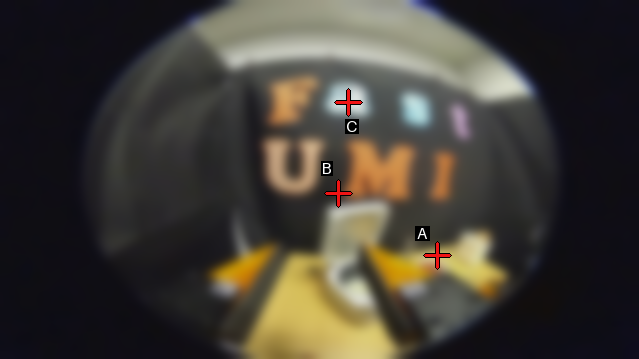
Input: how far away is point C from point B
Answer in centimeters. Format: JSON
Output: {"result_cm": 53.3}
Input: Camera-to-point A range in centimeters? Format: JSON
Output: {"result_cm": 64.1}
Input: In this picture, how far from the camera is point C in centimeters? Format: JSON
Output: {"result_cm": 71.2}
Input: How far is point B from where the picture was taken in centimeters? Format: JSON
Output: {"result_cm": 77.4}
